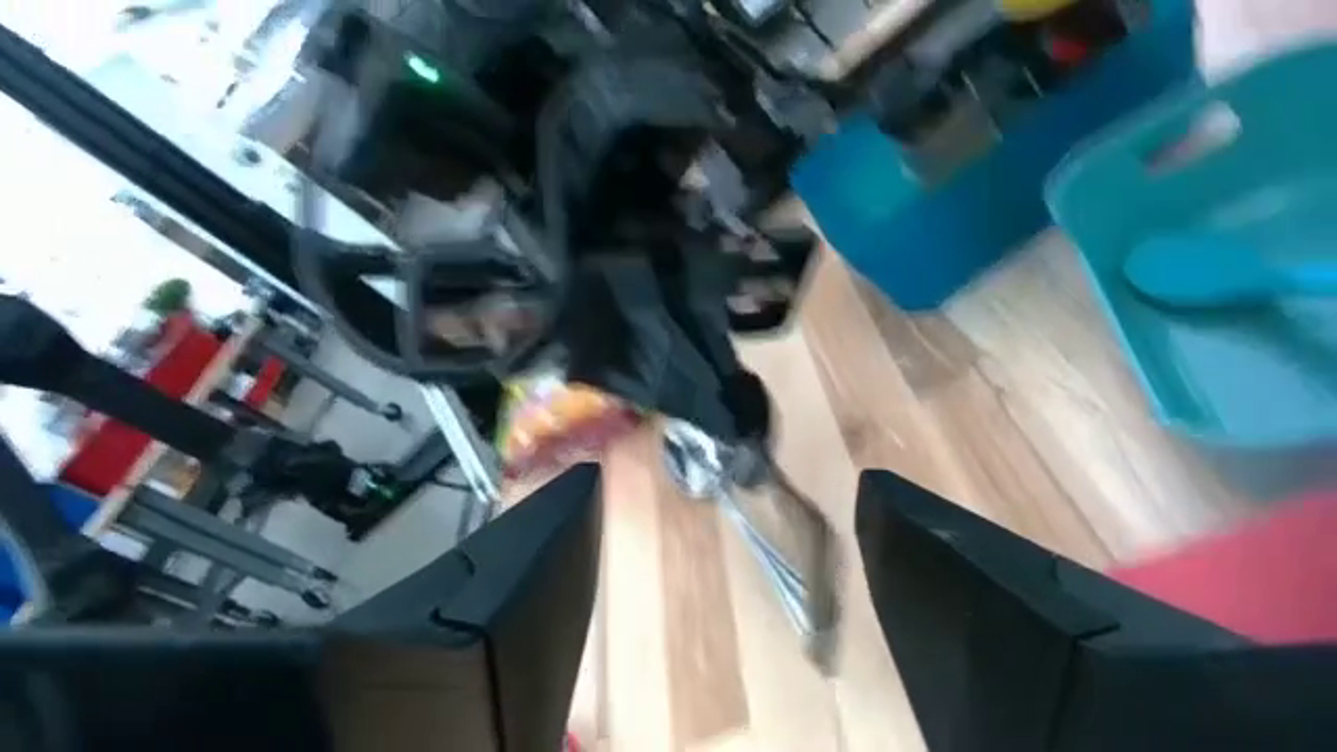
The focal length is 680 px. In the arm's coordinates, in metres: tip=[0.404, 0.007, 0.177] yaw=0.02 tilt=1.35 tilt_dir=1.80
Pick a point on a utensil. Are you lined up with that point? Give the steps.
Utensil: at (757, 535)
Spot straight below the gripper: below the image
Gap right in the image ≈ -0.115 m
Gap up in the image ≈ 0.161 m
Image right, in the arm's axes = (cos(yaw), sin(yaw)) = (cos(0.02), sin(0.02)) = (1.000, 0.020)
Image up, in the arm's axes = (-sin(yaw), cos(yaw)) = (-0.020, 1.000)
Move = gap right × image right + gap up × image up = -0.115 × (1.000, 0.020) + 0.161 × (-0.020, 1.000) = (-0.118, 0.159) m
New position = tip + move = (0.404, 0.007) + (-0.118, 0.159) = (0.286, 0.166) m
Distance to move = √((-0.118)² + 0.159²) = 0.198 m
Lined up (within 0.02 m)? 0.198 ≥ 0.02, so no
